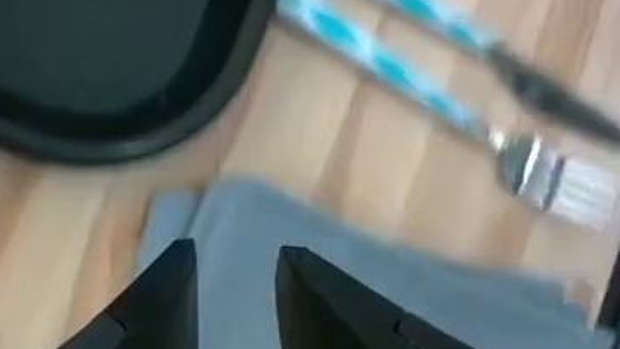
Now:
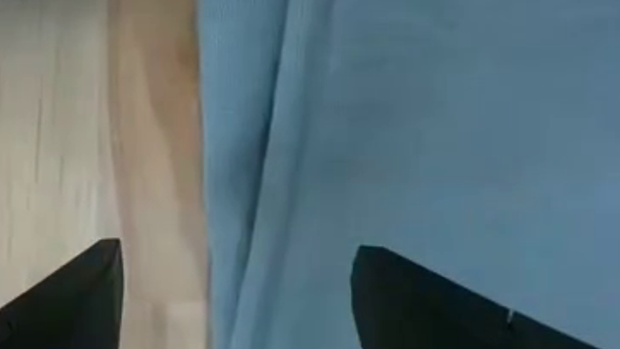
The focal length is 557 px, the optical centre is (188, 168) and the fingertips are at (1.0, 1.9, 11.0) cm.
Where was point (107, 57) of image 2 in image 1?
[95, 218]
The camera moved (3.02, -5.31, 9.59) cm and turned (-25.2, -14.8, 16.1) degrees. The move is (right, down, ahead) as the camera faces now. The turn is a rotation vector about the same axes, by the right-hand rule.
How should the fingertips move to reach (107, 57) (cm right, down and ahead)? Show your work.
Match in image 1: (95, 218)
Lens distortion: small
Corrected for the turn = (95, 218) rotated by (25.2, 14.8, -16.1) degrees = (221, -28)
Parallax in x = 221 - 107 = 114 px
Pixels from centre = 221 - 188 = 33 px
Depth = (focal length × move right - pixels from centre × move ahead) / parallax = (557 × 3.02 - 33 × 9.59) / 114 = (1682.14 - 316.47) / 114 = 1365.67 / 114 = 12.0 cm
Right of the camera = (x - centre x) × depth / focal length = (107 - 188) × 12.0 / 557 = -1.7 cm
Down from the camera = (y - centre y) × depth / focal length = (57 - 168) × 12.0 / 557 = -2.4 cm
From the fingertips = (right, down, depth) - fingertips = (-1.7, -2.4, 12.0) - (1.0, 1.9, 11.0) = (-2.7, -4.3, 1.0) cm
Is that point where the fingertips would close? no
